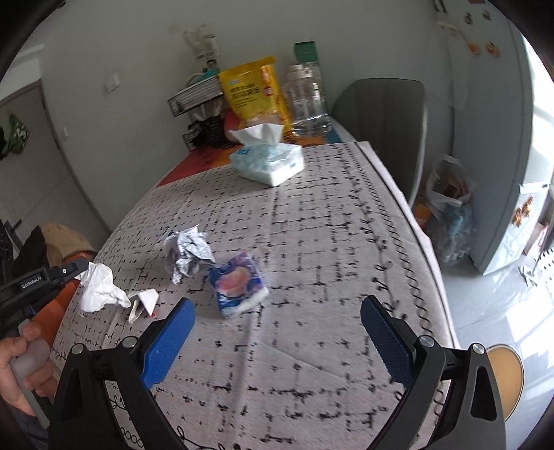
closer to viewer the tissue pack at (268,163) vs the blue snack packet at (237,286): blue snack packet
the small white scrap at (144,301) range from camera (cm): 21.8
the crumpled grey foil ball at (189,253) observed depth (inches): 9.3
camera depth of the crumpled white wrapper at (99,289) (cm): 17.9
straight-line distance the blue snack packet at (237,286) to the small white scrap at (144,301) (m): 0.127
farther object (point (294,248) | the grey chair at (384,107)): grey chair at (384,107)
